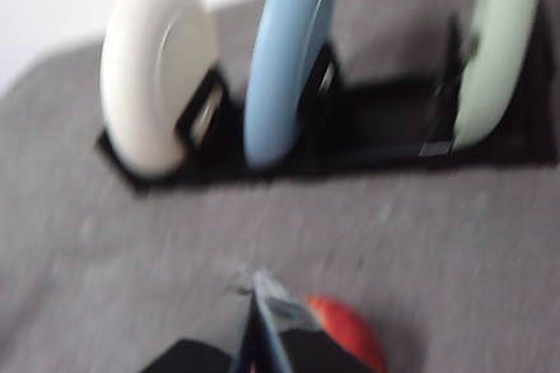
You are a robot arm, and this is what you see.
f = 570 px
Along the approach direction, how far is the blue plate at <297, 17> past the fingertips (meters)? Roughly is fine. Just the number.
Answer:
0.29
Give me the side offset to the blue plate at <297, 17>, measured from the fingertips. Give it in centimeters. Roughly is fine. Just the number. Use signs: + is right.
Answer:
3
